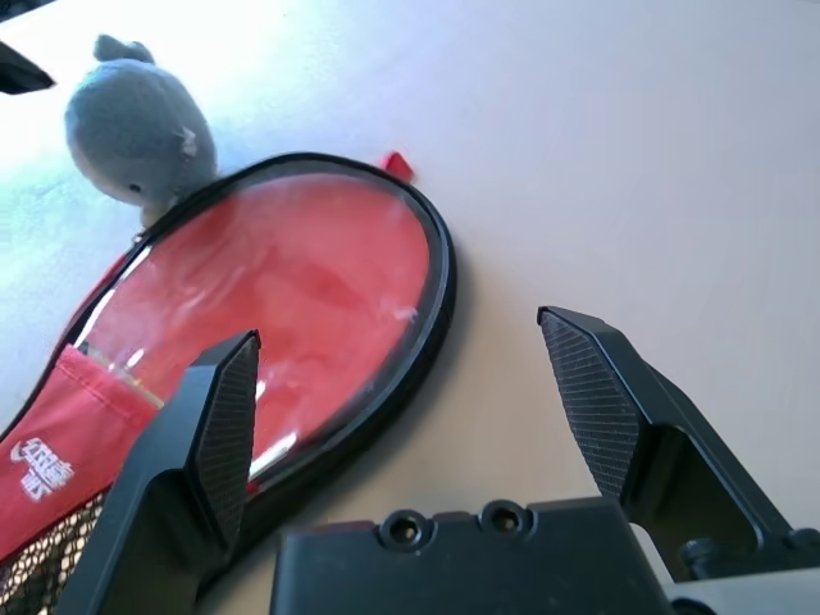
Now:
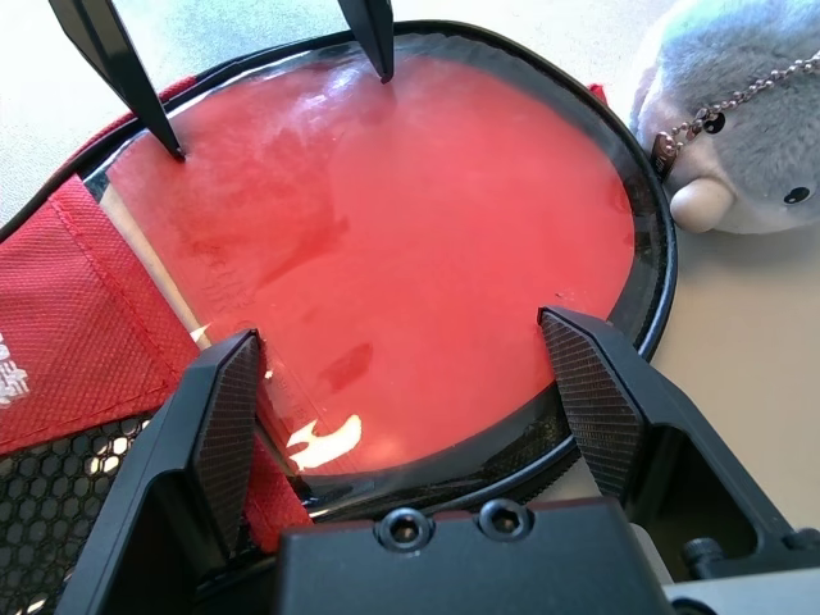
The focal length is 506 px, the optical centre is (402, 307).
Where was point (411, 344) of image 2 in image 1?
[292, 363]
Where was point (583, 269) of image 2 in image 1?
[387, 280]
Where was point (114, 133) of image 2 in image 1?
[85, 309]
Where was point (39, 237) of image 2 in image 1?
[57, 389]
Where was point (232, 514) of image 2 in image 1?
on the gripper
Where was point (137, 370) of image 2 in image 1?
[134, 439]
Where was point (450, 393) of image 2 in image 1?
[320, 383]
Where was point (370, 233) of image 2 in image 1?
[255, 309]
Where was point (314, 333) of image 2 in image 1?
hidden
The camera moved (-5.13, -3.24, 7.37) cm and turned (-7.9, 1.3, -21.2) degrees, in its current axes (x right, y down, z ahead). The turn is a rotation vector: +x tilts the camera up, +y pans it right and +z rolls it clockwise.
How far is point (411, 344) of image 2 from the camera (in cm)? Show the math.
In image 1: (292, 363)
Lens distortion: small
Corrected for the turn = (292, 363) rotated by (7.9, -1.3, 21.2) degrees = (280, 249)
Disparity in x = 280 - 411 = -131 px
Pixels from centre = 280 - 402 = -122 px
Depth = (focal length * move right - pixels from centre * move ahead) / disparity = (506 * (-5.13) - (-122) * 7.37) / (-131) = (-2595.78 - (-899.14)) / (-131) = -1696.64 / (-131) = 13.0 cm
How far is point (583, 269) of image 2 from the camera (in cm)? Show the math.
In image 1: (387, 280)
Lens distortion: small
Corrected for the turn = (387, 280) rotated by (7.9, -1.3, 21.2) degrees = (399, 205)
Disparity in x = 399 - 583 = -184 px
Pixels from centre = 399 - 402 = -3 px
Depth = (focal length * move right - pixels from centre * move ahead) / disparity = (506 * (-5.13) - (-3) * 7.37) / (-184) = (-2595.78 - (-22.11)) / (-184) = -2573.67 / (-184) = 14.0 cm
